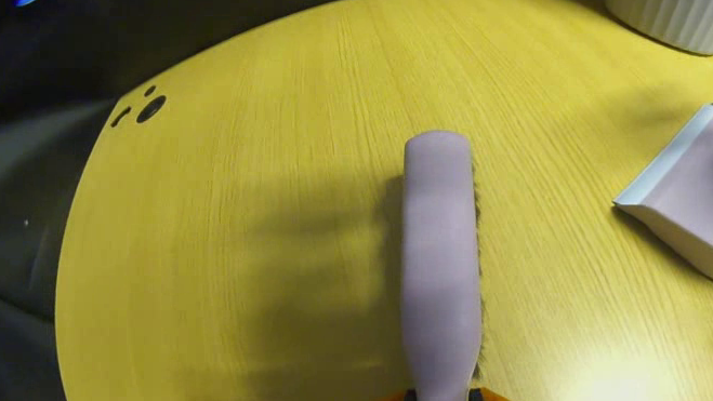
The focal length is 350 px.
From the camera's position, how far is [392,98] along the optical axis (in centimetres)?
25.7

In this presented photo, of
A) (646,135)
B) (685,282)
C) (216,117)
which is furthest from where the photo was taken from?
(216,117)

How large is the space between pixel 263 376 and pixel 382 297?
0.322 ft

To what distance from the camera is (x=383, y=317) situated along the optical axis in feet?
0.601

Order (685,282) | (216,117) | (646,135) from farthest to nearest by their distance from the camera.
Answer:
(216,117), (646,135), (685,282)

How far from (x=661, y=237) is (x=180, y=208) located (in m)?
0.361

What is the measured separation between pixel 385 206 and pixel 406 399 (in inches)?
5.17

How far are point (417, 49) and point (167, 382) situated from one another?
375 mm

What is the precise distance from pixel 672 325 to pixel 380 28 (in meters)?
0.378

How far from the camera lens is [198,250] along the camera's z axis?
0.813 feet

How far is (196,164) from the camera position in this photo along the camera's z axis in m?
0.289

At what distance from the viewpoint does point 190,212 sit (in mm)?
267

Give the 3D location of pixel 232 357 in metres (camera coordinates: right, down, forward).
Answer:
(-0.089, 0.113, 0.200)

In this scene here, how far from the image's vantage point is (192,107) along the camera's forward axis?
33.8cm

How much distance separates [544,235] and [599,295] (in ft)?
0.172

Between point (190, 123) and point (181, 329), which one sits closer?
point (181, 329)

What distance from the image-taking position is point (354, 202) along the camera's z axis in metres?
0.222

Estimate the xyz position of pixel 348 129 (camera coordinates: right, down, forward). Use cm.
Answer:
(-0.7, -6.0, 25.4)

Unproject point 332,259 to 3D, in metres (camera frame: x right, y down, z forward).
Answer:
(-0.015, 0.041, 0.209)

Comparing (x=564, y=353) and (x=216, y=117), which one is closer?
(x=564, y=353)

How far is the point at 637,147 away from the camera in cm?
18.4

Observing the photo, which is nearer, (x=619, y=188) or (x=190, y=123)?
(x=619, y=188)

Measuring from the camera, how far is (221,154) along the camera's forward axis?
0.931ft
